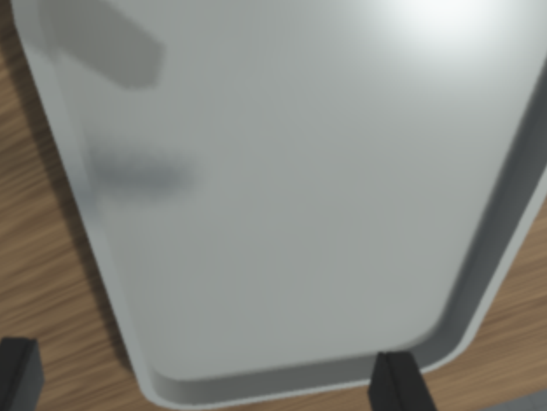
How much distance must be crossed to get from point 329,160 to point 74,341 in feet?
0.523

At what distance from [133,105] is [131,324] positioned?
10.7cm

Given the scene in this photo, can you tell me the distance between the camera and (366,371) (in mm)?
337

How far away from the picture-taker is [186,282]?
0.260m

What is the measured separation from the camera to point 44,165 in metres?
0.200

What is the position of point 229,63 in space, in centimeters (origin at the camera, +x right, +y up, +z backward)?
(-1.4, 4.4, -18.3)

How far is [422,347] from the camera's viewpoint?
1.125 ft

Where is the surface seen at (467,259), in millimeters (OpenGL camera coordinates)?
(93, -26, -290)

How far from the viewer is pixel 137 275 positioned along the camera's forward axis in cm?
25.0

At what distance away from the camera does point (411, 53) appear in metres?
0.195

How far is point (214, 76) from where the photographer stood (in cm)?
18.5

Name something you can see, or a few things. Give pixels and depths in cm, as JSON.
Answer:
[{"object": "tray", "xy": [318, 104], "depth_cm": 20.2}]

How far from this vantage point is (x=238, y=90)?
0.191 meters
